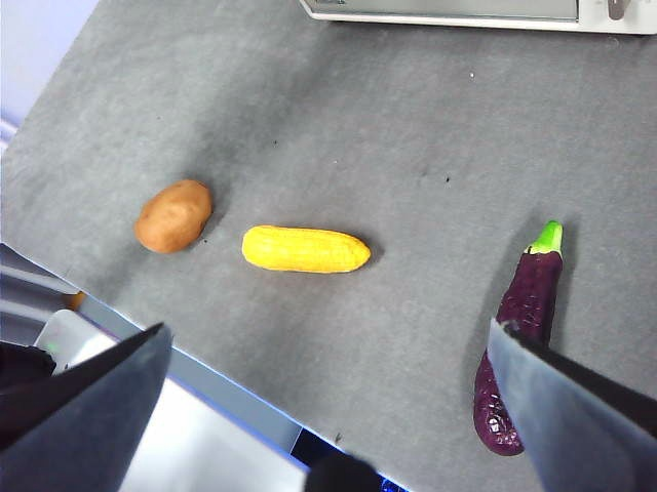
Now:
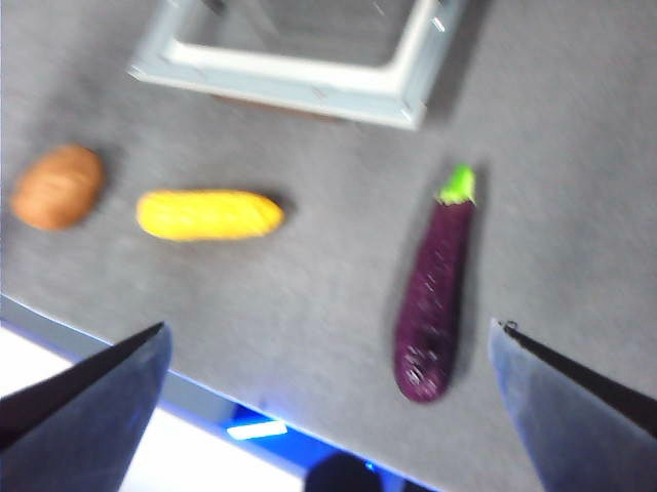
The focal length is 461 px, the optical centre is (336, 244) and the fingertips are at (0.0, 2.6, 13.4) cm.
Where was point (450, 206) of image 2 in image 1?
[537, 258]
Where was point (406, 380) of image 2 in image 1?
[485, 429]
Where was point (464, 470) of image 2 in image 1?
out of view
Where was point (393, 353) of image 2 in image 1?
[473, 400]
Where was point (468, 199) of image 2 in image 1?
[557, 253]
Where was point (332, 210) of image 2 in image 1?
[417, 255]
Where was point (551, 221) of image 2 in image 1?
[642, 285]
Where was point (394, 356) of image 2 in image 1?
[474, 403]
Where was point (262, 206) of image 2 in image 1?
[352, 245]
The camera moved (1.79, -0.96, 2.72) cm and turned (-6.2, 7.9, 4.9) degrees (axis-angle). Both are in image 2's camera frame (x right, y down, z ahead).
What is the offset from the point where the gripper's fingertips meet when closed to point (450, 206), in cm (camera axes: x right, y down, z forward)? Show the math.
Same point in image 1: (537, 258)
Lens distortion: small
With the camera's turn undone = (537, 258) rotated by (6.2, -7.9, -4.9) degrees = (464, 195)
Disparity in x = 464 - 450 = 14 px
Pixels from centre = 464 - 336 = 128 px
Depth = (focal length · move right - pixels from centre · move ahead) / disparity = (461 · 1.79 - 128 · 2.72) / 14 = (825.19 - 348.16) / 14 = 477.03 / 14 = 34.1 cm
Right of the camera = (x - centre x) · depth / focal length = (450 - 336) · 34.1 / 461 = 8.4 cm
Down from the camera = (y - centre y) · depth / focal length = (206 - 244) · 34.1 / 461 = -2.8 cm
From the fingertips = (right, down, depth) - fingertips = (8.4, -2.8, 34.1) - (0.0, 2.6, 13.4) = (8.4, -5.4, 20.7) cm
Would closing now pinch that exact spot? no
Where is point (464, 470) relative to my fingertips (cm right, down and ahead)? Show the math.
Same point in image 1: out of view, so can't triangulate
Depth by eye ≈ 32.2 cm
Right of the camera ≈ 8.8 cm
Down from the camera ≈ 15.7 cm
From the fingertips = (right, down, depth) - fingertips = (8.8, 15.7, 32.2) - (0.0, 2.6, 13.4) = (8.8, 13.1, 18.8) cm
Would closing now pinch that exact spot? no
